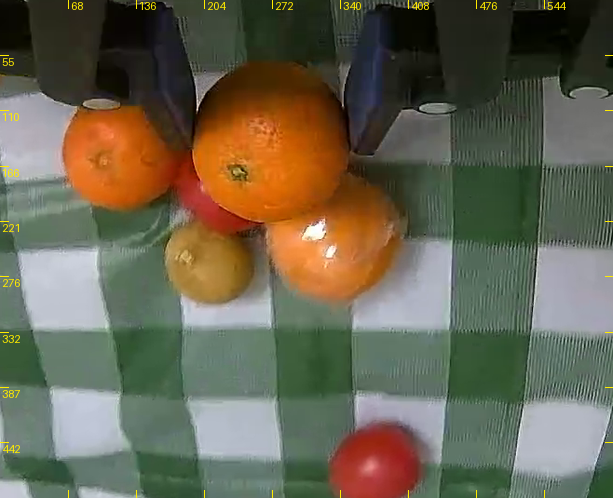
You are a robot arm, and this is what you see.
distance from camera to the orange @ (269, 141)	0.13 m
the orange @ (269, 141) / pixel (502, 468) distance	0.14 m
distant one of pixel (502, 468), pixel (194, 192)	pixel (502, 468)
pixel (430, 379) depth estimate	0.20 m
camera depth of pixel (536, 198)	0.17 m
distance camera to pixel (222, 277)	0.18 m
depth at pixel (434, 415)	0.20 m
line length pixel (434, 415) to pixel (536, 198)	0.08 m
